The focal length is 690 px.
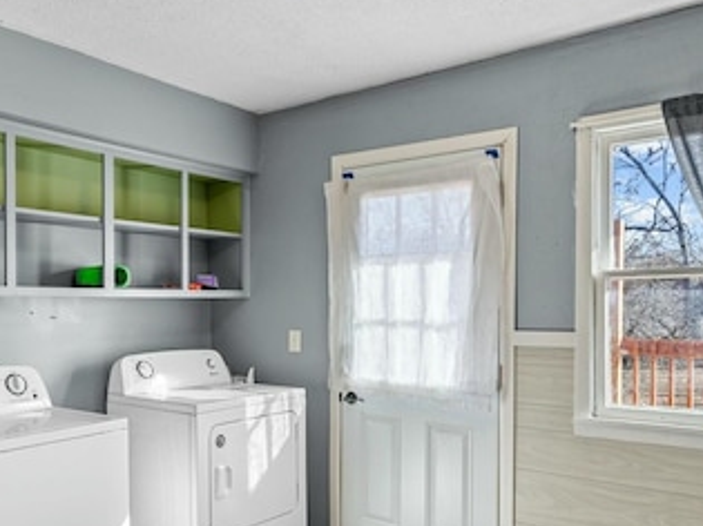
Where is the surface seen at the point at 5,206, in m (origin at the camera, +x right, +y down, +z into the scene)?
(-1.38, -0.23, 2.58)

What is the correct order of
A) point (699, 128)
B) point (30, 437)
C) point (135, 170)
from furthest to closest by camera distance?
1. point (135, 170)
2. point (699, 128)
3. point (30, 437)

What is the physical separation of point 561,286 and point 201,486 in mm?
1696

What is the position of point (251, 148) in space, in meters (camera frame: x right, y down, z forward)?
(-0.57, -0.63, 3.78)

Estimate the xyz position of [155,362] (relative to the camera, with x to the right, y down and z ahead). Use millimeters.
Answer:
(-989, 498, 3304)

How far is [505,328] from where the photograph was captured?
3.04 meters

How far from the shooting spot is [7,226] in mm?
2587

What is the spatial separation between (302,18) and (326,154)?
1.02 m

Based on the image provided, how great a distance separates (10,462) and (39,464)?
106 mm

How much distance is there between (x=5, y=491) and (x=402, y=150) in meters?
2.25

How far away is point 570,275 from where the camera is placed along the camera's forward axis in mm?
2924

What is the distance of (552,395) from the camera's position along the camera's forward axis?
2.92 meters

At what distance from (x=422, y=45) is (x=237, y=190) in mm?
1357

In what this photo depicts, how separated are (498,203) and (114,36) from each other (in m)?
1.74

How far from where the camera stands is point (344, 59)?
10.1 ft

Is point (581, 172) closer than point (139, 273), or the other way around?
point (581, 172)

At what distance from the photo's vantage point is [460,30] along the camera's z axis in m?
2.82

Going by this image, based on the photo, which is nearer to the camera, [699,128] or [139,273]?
[699,128]

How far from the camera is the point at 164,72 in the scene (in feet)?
10.2

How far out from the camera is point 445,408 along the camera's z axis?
3.17 meters

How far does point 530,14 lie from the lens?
271cm

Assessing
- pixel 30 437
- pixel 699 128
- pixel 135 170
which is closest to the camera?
pixel 30 437
